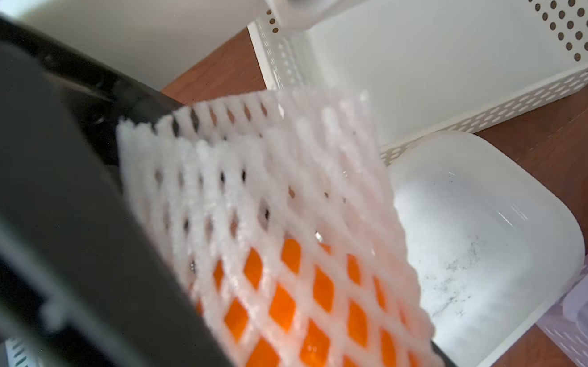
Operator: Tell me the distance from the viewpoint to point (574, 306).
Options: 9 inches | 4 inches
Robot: 9 inches
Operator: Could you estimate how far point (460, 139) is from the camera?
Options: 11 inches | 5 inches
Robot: 11 inches
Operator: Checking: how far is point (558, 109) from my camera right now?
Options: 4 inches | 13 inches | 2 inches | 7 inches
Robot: 13 inches
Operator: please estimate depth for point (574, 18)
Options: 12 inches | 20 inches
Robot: 12 inches
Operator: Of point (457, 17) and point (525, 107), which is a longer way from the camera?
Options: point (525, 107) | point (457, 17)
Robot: point (457, 17)
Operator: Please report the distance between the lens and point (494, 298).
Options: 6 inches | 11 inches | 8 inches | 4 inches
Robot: 11 inches
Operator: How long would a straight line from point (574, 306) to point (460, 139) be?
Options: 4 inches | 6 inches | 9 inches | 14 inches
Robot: 6 inches
